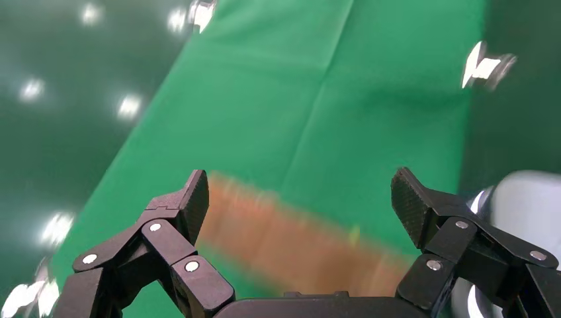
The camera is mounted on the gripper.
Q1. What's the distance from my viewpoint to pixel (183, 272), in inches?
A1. 3 inches

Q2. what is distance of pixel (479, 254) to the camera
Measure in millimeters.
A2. 98 millimeters

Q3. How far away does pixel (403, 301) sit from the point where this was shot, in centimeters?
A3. 7 centimeters

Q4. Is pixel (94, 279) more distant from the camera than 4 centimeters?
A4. Yes

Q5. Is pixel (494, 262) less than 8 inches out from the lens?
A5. Yes

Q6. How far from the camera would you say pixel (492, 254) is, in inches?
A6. 4 inches

